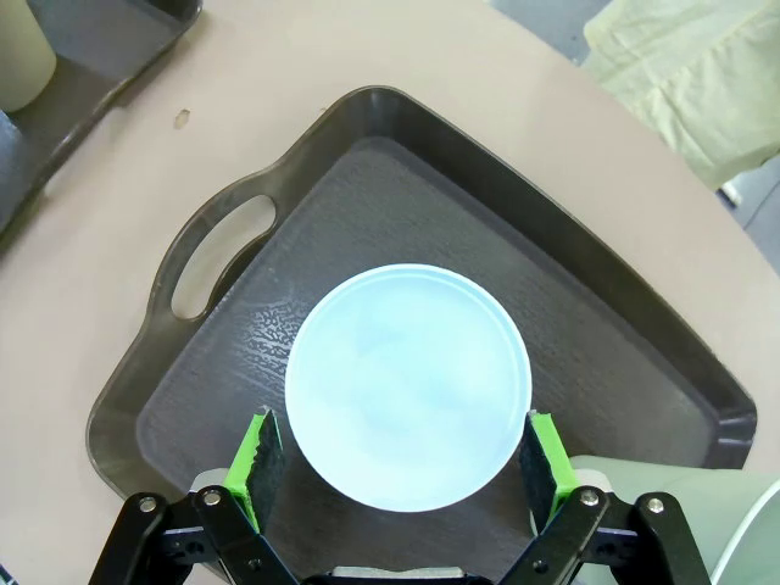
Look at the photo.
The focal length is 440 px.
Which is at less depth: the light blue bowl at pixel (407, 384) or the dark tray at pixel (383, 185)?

The light blue bowl is nearer the lens.

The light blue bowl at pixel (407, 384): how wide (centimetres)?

Just about 11.0 centimetres.

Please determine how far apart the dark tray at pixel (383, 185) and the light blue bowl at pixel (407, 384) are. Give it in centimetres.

Estimated: 12.6 centimetres.

